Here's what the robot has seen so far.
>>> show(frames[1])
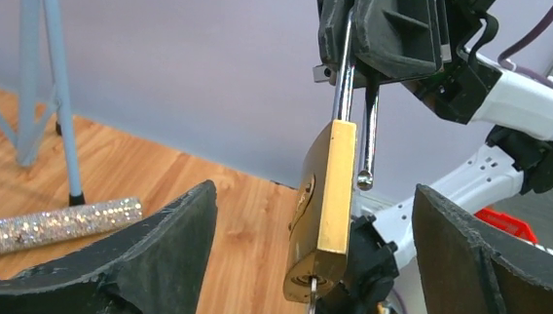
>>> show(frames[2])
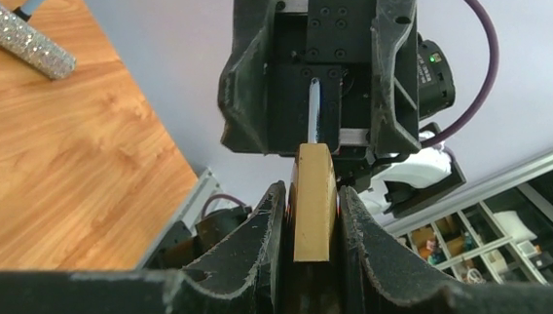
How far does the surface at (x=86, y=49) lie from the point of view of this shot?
Its depth is about 69.1 cm.
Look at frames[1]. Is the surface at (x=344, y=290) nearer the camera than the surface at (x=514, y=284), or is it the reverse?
The surface at (x=514, y=284) is the nearer one.
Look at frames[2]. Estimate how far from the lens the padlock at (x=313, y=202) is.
I'd say 11.0 cm.
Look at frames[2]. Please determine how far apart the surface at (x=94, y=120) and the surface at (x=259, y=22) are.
About 49.4 cm.
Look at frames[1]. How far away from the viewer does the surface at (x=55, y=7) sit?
That's 48.0 cm.
